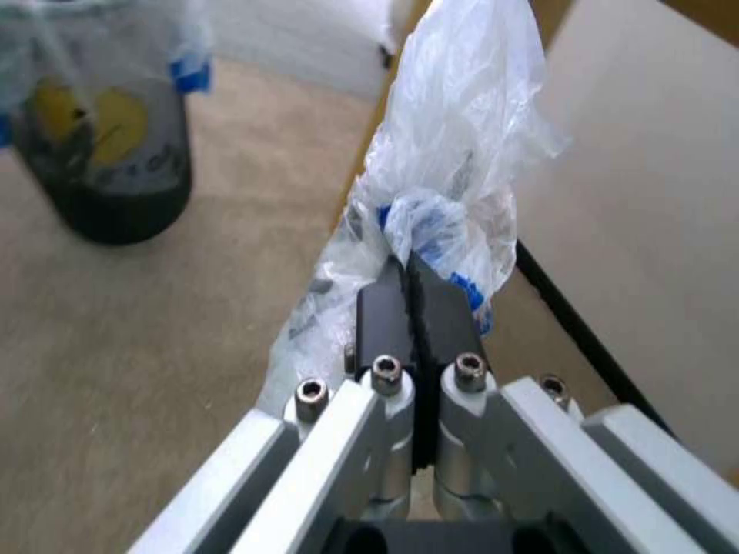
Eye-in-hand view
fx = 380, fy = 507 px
Seen from the camera, pixel (201, 419) lies at a depth of 53.4 cm.
Seen from the camera, of pixel (673, 407) and pixel (124, 390) the further one is pixel (673, 407).
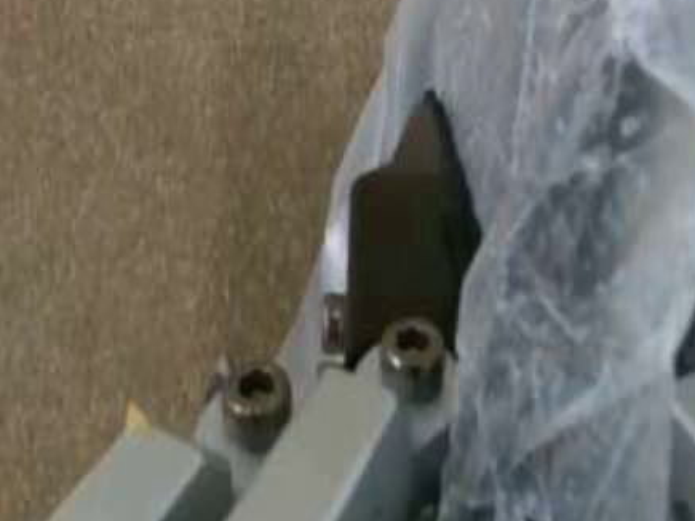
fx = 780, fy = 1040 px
Seen from the camera, pixel (104, 414) lies at a depth of 36.7 cm.
